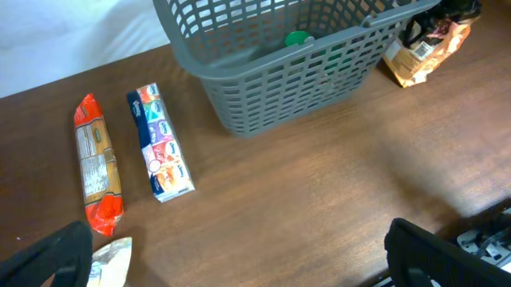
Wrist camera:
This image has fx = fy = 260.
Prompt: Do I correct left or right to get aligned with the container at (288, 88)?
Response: right

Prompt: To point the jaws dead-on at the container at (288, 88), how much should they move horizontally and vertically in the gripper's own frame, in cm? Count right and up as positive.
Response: [5.6, -3.8]

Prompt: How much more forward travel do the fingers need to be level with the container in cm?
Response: 37.1

